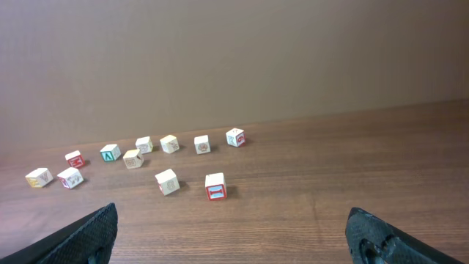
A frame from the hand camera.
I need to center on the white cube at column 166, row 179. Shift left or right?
left
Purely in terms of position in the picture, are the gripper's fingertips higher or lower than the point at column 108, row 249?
higher
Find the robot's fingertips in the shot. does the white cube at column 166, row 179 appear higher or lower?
higher
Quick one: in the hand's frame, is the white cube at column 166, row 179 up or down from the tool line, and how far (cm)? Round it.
down by 17
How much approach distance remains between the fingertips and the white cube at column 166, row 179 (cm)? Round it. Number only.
27
